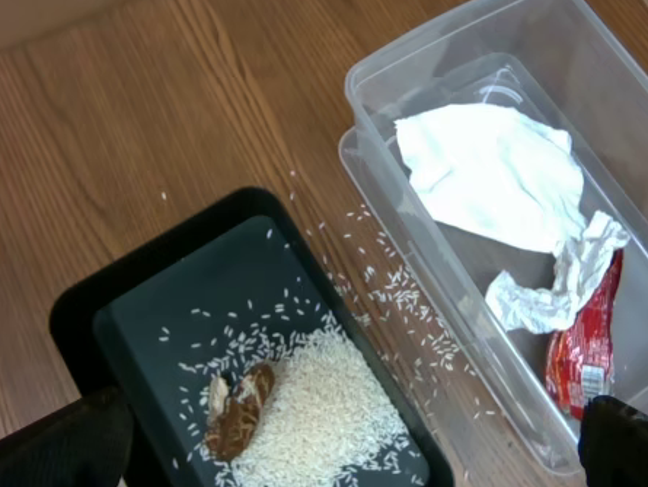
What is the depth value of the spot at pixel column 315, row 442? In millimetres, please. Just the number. 353
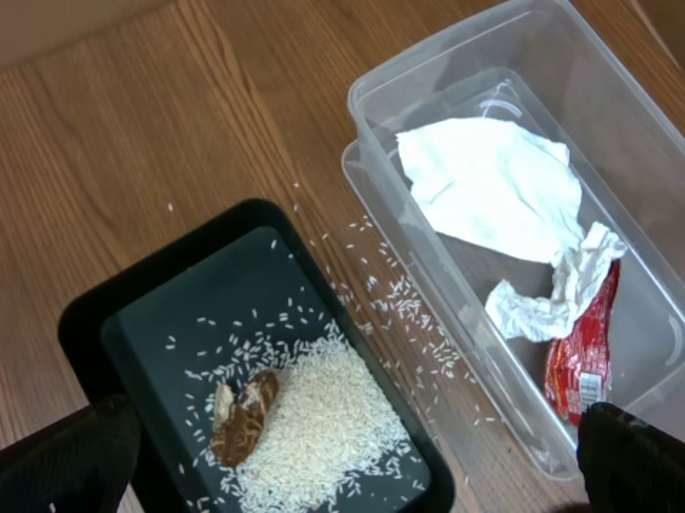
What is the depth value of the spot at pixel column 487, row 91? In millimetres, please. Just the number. 425
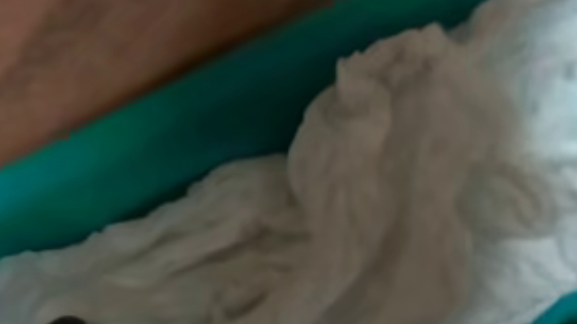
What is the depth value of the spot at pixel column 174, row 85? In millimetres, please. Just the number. 98
